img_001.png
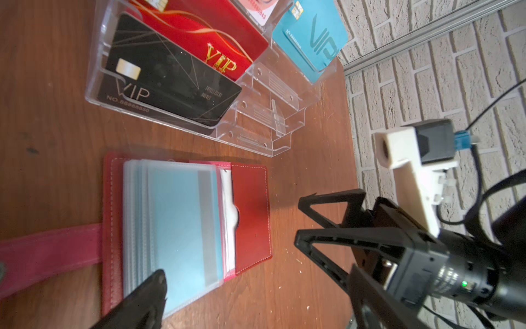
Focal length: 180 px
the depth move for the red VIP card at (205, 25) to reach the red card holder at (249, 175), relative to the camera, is farther
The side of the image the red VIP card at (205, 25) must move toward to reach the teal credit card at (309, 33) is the right.
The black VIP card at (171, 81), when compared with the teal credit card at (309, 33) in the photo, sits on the left.
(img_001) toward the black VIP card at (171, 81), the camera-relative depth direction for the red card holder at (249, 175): closer
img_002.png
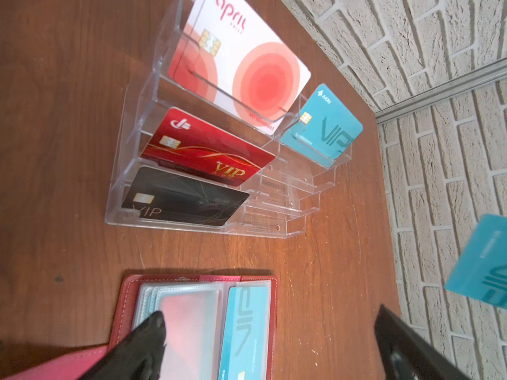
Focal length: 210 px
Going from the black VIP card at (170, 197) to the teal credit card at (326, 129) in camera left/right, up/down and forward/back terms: 5.0 inches right, 2.5 inches up and 2.4 inches forward.
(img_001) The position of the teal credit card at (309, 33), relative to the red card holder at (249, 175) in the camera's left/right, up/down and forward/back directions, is 2.4 inches right, 5.1 inches up and 1.0 inches back.
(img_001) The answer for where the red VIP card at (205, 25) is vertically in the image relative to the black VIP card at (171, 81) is up.
